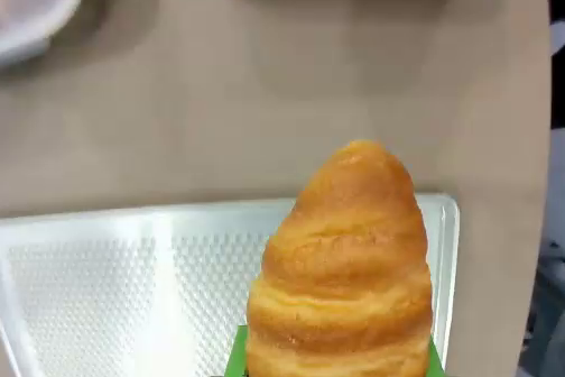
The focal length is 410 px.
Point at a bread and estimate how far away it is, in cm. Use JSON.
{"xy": [340, 302], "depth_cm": 10.4}
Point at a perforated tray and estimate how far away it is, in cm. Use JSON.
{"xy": [119, 304], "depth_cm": 29.6}
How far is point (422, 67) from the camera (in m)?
0.267
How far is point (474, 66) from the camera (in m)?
0.270
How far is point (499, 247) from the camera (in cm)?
31.3
